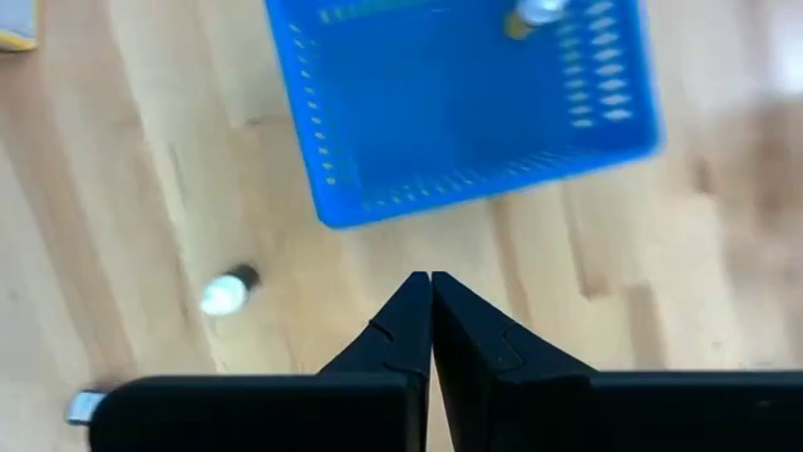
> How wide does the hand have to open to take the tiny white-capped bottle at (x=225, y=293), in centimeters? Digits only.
1.9
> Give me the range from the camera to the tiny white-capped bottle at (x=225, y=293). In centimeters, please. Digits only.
19.8
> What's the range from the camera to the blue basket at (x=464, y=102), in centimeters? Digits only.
22.9
